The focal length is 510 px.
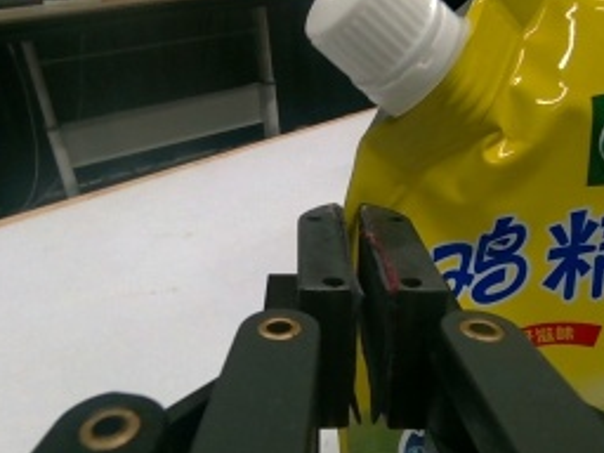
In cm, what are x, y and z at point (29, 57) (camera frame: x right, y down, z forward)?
(-78.3, -48.5, 145.4)

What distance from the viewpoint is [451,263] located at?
0.353 feet

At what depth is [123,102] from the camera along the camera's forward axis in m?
1.673

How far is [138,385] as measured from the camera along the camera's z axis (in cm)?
27.0

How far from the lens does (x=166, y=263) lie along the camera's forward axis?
37.0 cm

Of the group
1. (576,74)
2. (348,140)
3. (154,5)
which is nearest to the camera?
(576,74)

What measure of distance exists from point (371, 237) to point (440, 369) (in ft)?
0.097

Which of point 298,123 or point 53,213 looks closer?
point 53,213

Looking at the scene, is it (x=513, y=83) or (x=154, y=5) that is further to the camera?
(x=154, y=5)

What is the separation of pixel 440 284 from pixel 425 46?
0.044 m

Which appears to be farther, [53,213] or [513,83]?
[53,213]

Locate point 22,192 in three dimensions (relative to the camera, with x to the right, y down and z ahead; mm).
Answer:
(-931, -114, 1691)

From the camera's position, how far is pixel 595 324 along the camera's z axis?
11.1 centimetres

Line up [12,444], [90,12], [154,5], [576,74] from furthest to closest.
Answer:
[154,5], [90,12], [12,444], [576,74]

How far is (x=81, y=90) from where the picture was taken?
159.0 cm

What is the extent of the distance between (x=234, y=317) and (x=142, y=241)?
12.6 cm

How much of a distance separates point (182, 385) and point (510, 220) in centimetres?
21.2

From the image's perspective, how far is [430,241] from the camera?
107 mm

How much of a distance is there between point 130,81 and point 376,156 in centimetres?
171.9

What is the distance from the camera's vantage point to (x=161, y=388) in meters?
0.267

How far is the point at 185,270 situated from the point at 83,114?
1.456m

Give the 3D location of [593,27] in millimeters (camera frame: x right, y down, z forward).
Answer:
(55, -37, 95)

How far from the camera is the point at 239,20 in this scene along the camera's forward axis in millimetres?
1766
